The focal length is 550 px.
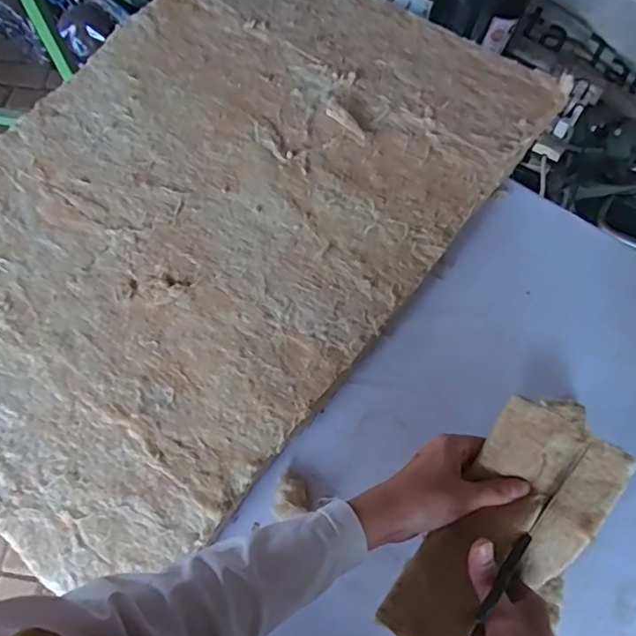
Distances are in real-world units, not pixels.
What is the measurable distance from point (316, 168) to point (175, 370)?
0.289 meters

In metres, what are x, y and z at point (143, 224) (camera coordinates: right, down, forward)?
(-0.200, -0.105, 0.642)

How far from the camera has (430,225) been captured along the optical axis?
62.1 centimetres

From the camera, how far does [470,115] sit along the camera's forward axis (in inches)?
27.39

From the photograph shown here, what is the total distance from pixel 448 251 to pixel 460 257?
15mm

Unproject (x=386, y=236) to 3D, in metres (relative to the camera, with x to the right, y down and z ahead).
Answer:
(0.078, -0.089, 0.619)

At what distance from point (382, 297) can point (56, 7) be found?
187.1 cm

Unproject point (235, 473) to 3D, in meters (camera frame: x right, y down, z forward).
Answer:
(-0.079, 0.150, 0.514)

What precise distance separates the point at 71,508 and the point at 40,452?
2.58 inches

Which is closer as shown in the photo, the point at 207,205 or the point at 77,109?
the point at 207,205

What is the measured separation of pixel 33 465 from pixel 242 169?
1.296 feet

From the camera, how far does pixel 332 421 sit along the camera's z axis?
56.3 centimetres

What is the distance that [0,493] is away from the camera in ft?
1.690

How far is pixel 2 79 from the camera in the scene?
6.819 feet

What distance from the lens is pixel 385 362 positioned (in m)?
0.590

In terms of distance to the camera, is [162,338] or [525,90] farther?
[525,90]

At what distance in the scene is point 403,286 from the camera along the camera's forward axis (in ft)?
1.948

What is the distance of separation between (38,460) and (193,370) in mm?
170

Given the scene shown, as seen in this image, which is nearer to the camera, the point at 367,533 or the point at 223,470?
the point at 367,533

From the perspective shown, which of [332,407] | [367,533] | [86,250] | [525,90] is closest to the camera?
[367,533]

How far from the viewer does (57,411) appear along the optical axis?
0.547 meters

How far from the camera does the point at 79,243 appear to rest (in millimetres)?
641

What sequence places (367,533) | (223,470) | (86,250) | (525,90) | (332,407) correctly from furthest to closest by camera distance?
1. (525,90)
2. (86,250)
3. (332,407)
4. (223,470)
5. (367,533)
